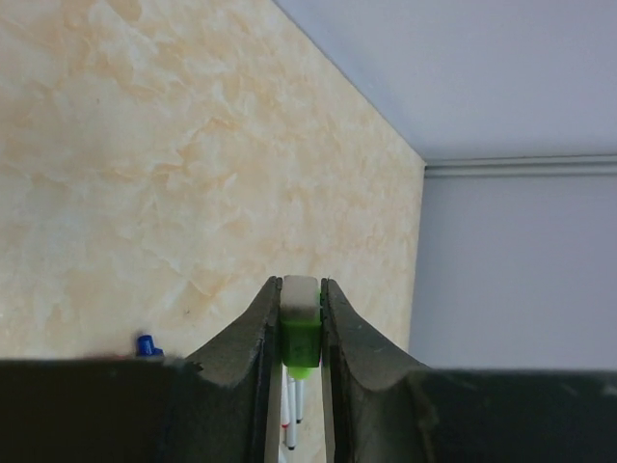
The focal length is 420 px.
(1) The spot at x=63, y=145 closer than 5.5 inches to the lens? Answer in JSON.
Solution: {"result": false}
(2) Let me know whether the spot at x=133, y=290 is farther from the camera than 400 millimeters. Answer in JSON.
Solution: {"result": false}
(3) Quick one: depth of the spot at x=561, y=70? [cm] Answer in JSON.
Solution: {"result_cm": 43.3}
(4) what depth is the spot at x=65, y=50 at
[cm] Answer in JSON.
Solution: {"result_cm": 20.8}
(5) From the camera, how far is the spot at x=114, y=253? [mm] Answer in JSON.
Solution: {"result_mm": 239}
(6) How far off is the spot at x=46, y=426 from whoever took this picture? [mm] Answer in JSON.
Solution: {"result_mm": 30}
